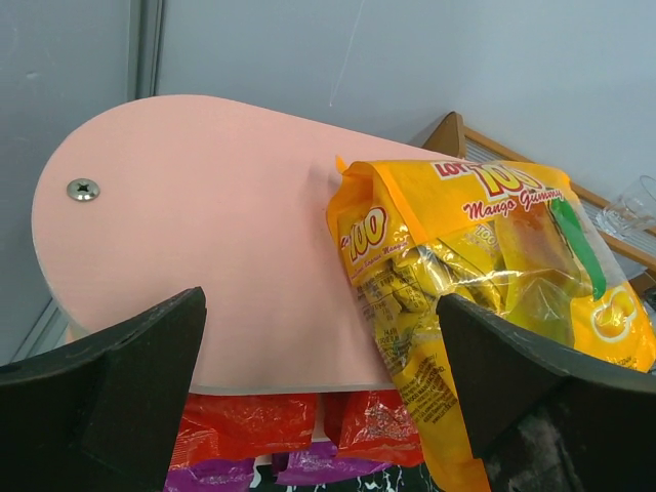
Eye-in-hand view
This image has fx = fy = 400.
further back: the point at column 607, row 17 or the yellow bag at column 482, row 267: point at column 607, row 17
the yellow bag at column 482, row 267 / the point at column 374, row 414 distance (m): 0.17
range to the point at column 340, row 279 (m): 0.22
range delta the point at column 244, row 100 minus the point at column 147, row 449 (m): 0.44
true distance the point at column 230, row 229 to the point at column 340, row 279 (m): 0.06
the point at column 147, row 449–the point at column 607, row 17 distance (m): 0.55
range to the point at column 230, row 229 (m): 0.21
sensor-to-point at column 104, row 224 distance (m): 0.18
